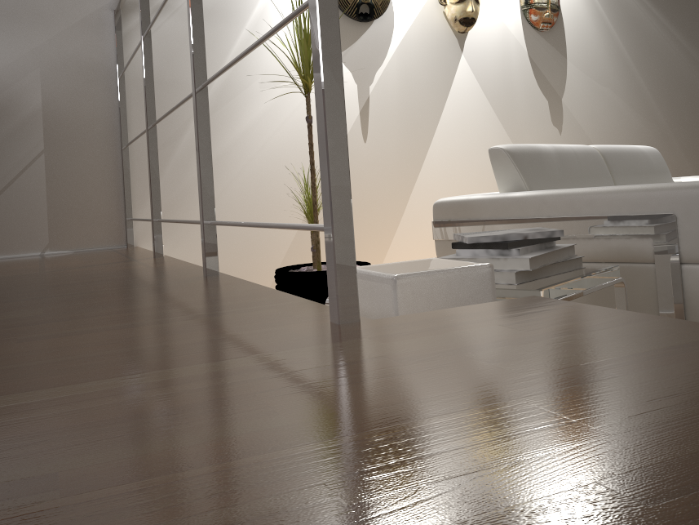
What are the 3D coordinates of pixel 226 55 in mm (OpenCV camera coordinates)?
(-552, -924, 3104)

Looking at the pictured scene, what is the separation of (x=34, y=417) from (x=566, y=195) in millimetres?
1688

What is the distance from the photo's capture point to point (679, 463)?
409mm

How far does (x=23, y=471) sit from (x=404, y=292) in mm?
731

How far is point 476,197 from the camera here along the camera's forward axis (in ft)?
7.24

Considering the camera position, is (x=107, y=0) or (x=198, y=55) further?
(x=107, y=0)

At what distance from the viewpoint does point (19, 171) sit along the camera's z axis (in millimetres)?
2809

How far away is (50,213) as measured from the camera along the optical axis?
2867 mm

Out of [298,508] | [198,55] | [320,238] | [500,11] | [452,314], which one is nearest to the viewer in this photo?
[298,508]

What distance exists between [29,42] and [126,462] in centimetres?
277

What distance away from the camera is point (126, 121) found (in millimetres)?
2924

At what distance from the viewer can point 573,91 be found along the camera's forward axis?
3.89 m

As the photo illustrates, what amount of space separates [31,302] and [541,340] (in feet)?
3.24

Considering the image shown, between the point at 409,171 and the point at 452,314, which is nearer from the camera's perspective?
the point at 452,314

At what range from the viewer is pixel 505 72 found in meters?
3.70

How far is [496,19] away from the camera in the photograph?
3.66 metres

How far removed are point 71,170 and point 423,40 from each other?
1.79 m

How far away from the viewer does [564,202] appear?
201 centimetres

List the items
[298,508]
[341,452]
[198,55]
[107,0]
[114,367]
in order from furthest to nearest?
[107,0]
[198,55]
[114,367]
[341,452]
[298,508]

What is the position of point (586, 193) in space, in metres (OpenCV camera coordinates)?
(0.66, -0.19, 1.97)

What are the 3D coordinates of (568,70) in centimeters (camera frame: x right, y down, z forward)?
(122, -106, 386)

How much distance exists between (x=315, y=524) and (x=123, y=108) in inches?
111

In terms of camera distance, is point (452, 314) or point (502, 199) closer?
point (452, 314)
